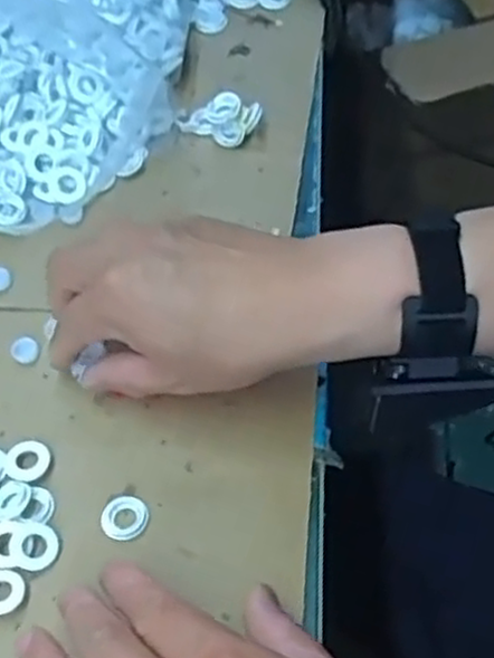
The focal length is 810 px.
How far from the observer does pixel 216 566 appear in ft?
1.270

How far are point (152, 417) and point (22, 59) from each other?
29.2 cm

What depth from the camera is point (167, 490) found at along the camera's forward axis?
16.25 inches

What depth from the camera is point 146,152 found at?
1.808ft

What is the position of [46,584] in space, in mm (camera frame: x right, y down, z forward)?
(-97, 125, 387)

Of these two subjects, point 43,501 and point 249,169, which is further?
point 249,169

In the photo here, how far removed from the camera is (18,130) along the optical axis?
551 mm

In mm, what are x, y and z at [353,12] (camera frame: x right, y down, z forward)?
(184, -526, 1430)

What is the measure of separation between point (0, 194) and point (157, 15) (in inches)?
6.95

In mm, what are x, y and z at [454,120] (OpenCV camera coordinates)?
(325, -321, 1289)

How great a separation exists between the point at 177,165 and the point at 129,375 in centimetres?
19.0

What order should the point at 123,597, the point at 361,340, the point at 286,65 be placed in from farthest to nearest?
1. the point at 286,65
2. the point at 361,340
3. the point at 123,597

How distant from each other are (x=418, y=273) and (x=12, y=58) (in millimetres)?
366

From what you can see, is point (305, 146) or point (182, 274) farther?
point (305, 146)

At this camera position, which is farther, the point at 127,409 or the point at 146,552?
the point at 127,409

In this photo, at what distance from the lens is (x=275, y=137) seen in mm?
553

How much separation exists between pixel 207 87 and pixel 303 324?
11.46 inches

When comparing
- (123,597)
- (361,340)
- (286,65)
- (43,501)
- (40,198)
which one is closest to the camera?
(123,597)

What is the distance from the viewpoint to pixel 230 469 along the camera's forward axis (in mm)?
417

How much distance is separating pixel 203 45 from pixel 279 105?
94 mm

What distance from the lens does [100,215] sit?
0.526m

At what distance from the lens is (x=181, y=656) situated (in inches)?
11.41

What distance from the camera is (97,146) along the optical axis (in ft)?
1.779
